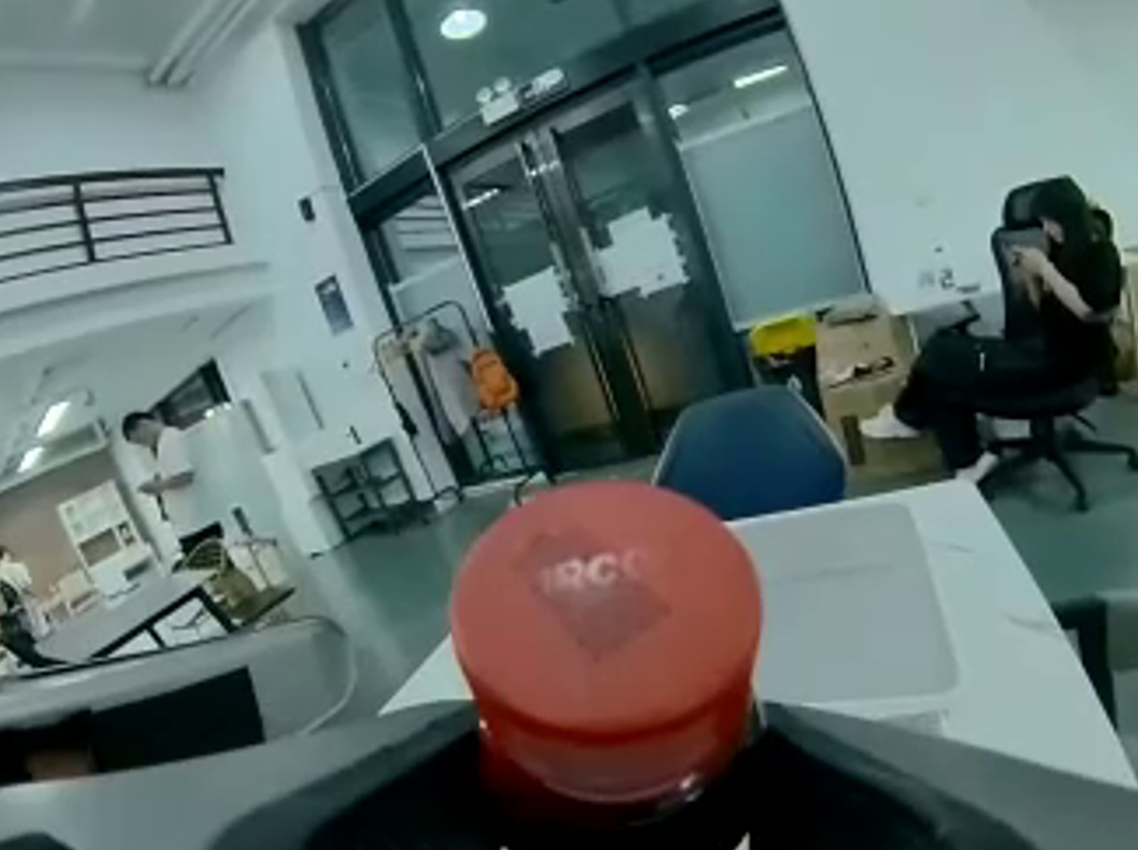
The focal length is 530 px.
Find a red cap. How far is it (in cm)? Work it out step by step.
Location: (607, 606)
Opposite edges: (453, 645), (758, 645)
Apparent span = 758 - 453 = 305 px
Actual span ~ 6.5 cm
Depth = focal length * actual span / apparent span = 530 * 6.5 / 305 = 11.3 cm
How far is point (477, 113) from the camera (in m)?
3.109
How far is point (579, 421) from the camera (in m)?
3.778
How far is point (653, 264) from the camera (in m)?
3.206
